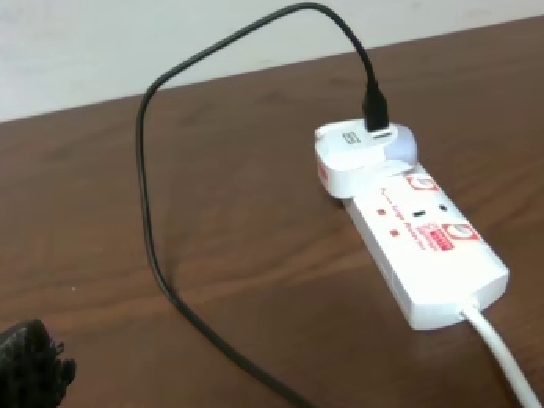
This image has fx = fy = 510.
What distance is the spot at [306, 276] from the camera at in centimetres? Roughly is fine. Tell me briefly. About 33 centimeters.
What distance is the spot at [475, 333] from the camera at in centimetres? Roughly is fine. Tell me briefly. About 27 centimeters.
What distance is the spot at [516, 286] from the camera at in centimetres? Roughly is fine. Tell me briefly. About 30 centimeters.
